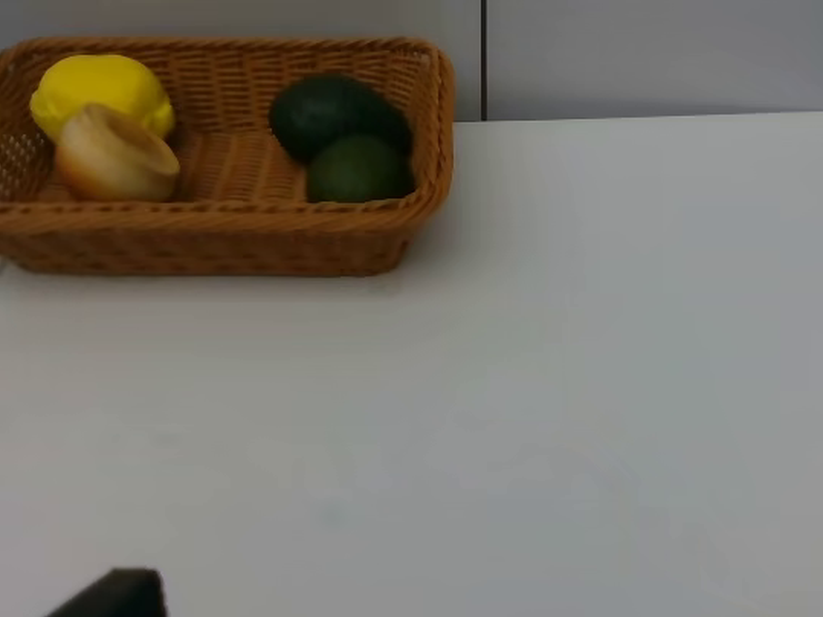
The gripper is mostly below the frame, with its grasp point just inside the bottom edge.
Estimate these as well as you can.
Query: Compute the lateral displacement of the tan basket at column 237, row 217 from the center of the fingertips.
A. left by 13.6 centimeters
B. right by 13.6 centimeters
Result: A. left by 13.6 centimeters
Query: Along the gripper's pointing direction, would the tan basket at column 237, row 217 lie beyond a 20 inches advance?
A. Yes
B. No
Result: B. No
